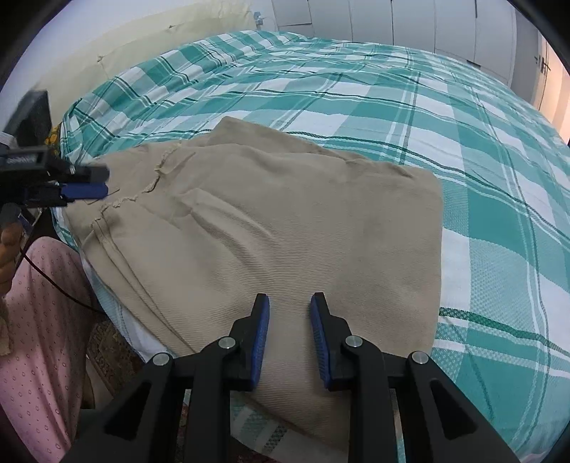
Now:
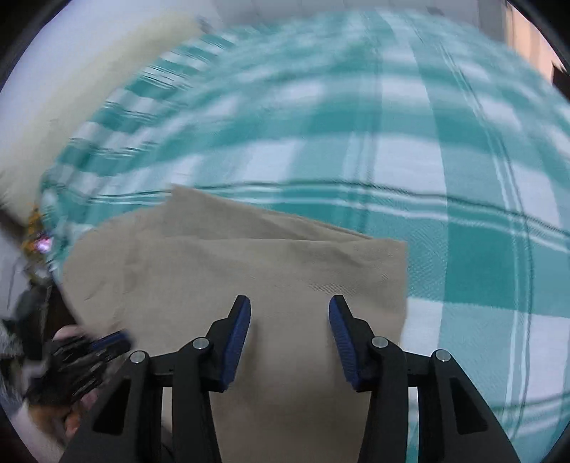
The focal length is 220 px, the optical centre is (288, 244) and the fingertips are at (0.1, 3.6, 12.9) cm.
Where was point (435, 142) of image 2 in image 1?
[456, 141]
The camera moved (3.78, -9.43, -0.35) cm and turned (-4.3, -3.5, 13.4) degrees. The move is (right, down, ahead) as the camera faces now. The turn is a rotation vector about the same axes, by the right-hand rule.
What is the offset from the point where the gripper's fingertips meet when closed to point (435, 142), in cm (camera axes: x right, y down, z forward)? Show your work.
Match in image 1: (456, 141)
Lens distortion: too large to triangulate
Depth ≈ 18.7 cm
Right of the camera ≈ 16.6 cm
Down from the camera ≈ -11.5 cm
Offset = (right, down, depth) - fingertips = (16.6, -11.5, 18.7) - (0.1, 3.6, 12.9) = (16.5, -15.1, 5.8) cm
Between the fingers? no
